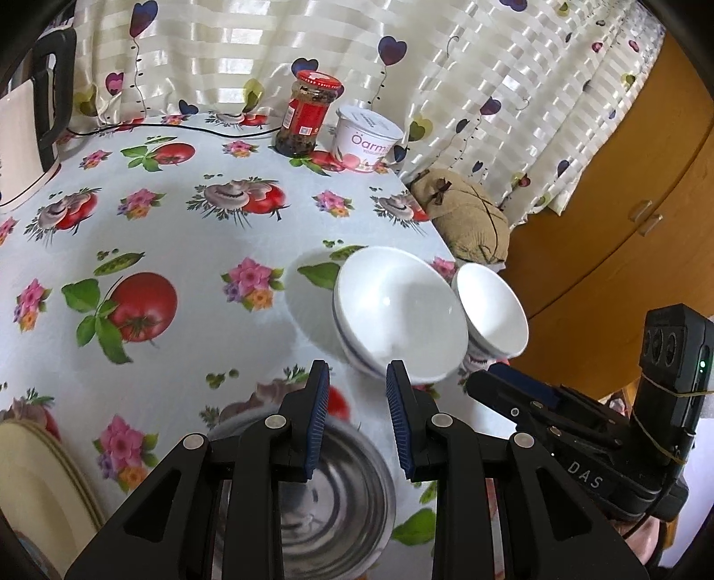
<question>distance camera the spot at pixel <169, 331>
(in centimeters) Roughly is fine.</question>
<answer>approx. 18 centimeters</answer>
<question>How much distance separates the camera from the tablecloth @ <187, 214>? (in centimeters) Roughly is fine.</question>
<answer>approx. 24 centimeters</answer>
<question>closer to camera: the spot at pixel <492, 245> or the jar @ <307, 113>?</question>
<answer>the jar @ <307, 113></answer>
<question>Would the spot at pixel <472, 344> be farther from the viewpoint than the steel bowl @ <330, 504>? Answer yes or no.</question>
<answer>yes</answer>
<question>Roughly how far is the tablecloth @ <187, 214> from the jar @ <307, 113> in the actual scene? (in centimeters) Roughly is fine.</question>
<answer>approx. 22 centimeters</answer>
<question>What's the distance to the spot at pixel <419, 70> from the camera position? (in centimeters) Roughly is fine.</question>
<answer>approx. 35 centimeters</answer>
